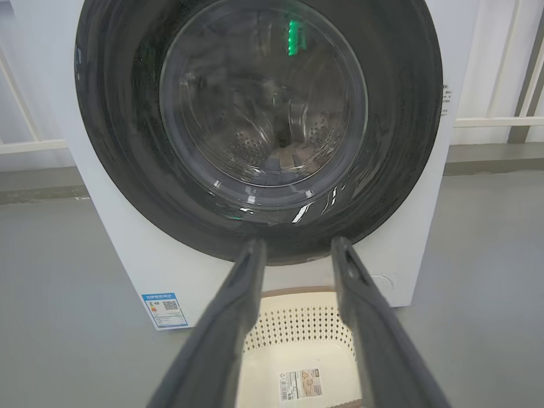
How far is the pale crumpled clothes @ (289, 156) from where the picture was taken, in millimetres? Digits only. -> 442
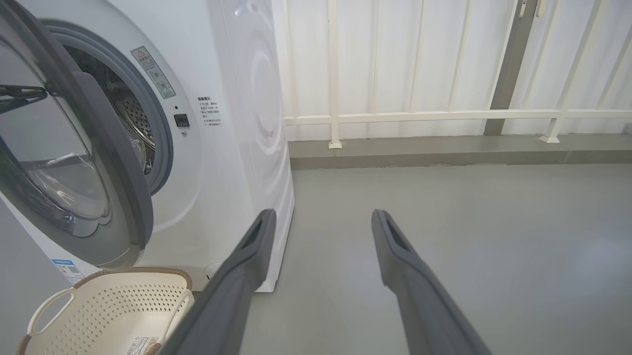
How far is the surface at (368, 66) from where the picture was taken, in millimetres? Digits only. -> 1063
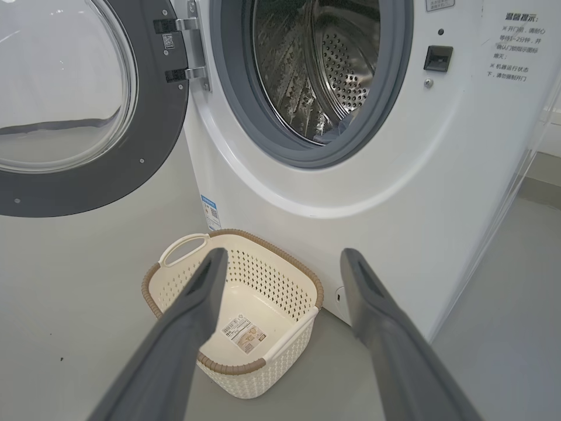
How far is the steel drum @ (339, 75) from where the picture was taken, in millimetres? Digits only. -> 612
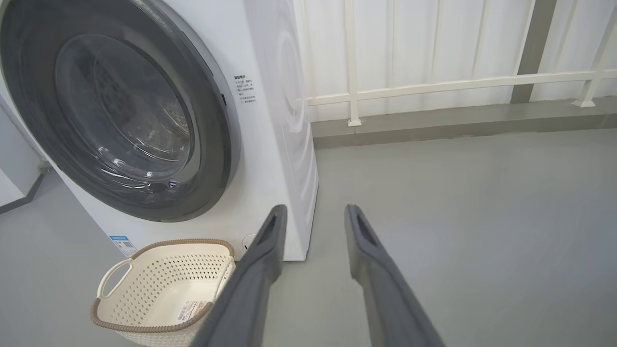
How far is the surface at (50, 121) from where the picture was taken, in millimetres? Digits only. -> 454
